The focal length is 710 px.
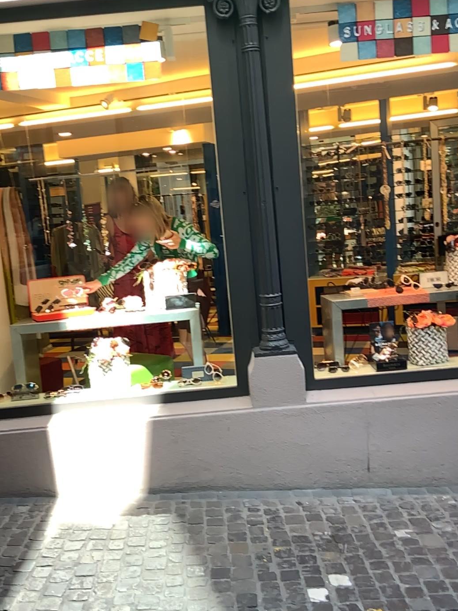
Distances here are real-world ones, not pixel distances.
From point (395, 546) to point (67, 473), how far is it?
1.81m

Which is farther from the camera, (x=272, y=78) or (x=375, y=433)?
(x=375, y=433)

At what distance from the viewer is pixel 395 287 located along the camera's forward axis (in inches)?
176

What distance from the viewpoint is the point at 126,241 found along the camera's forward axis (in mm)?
4756

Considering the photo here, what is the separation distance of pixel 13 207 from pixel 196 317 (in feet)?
4.86

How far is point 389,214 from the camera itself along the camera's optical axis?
454cm

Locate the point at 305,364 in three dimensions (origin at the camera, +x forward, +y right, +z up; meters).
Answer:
(4.08, 0.44, -0.34)

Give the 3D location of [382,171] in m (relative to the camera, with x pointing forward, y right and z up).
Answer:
(4.51, 0.98, 0.85)

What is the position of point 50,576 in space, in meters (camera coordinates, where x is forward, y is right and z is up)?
(3.15, -0.80, -1.21)

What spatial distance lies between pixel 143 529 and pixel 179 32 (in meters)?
2.64

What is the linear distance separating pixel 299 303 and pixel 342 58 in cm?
137

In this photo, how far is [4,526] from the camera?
3618 millimetres

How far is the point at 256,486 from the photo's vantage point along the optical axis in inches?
158

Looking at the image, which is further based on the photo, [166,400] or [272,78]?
[166,400]

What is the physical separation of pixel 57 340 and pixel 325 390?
5.93 ft

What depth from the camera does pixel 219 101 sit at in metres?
3.74

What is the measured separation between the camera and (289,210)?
3920 millimetres

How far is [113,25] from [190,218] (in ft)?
4.38

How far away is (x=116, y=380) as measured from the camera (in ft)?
13.5

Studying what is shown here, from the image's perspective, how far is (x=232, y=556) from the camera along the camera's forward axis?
10.8 ft
